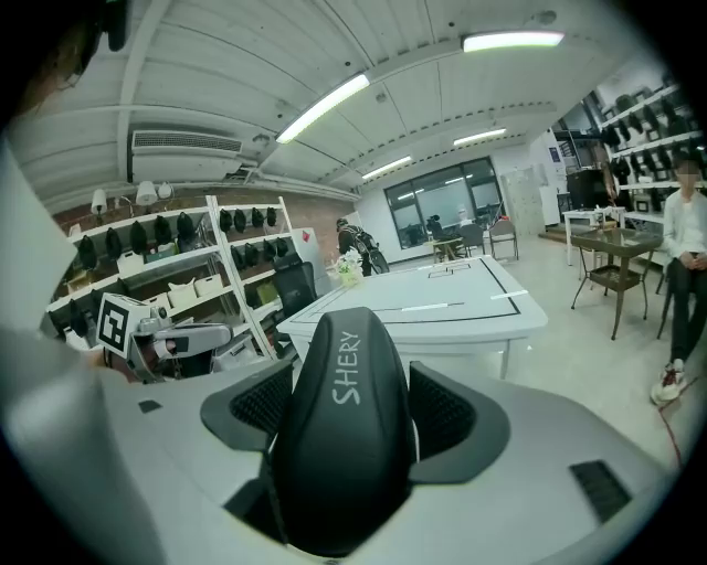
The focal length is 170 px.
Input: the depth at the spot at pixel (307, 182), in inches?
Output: 122.8
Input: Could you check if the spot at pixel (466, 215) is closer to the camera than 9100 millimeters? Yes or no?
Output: yes
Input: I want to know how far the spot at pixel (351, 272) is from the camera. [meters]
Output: 0.861
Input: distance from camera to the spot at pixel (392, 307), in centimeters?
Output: 50.1
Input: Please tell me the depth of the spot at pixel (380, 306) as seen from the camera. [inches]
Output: 21.0
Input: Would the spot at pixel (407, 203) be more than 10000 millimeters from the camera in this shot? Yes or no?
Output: no
